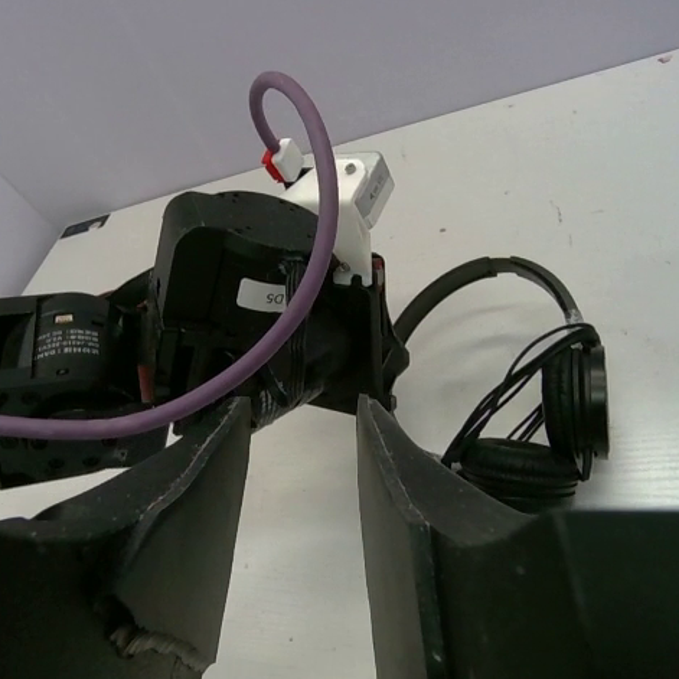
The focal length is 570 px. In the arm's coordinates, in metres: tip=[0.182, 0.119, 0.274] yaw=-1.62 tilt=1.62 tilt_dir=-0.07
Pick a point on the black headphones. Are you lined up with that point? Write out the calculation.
Black headphones: at (534, 477)
Where the gripper would land if lowered vertically: (511, 654)
Offset right in the picture ≈ 0.040 m
Offset up in the picture ≈ 0.077 m
Picture right, in the arm's axes = (cos(yaw), sin(yaw)) = (cos(-1.62), sin(-1.62)) = (-0.049, -0.999)
Picture up, in the arm's axes = (-sin(yaw), cos(yaw)) = (0.999, -0.049)
Move = offset right * picture right + offset up * picture up = 0.040 * (-0.049, -0.999) + 0.077 * (0.999, -0.049) = (0.075, -0.044) m
New position = tip + move = (0.182, 0.119) + (0.075, -0.044) = (0.257, 0.075) m
Distance to move = sqrt(0.075^2 + (-0.044)^2) = 0.087 m
Lined up (within 0.02 m)? 0.087 >= 0.02, so no
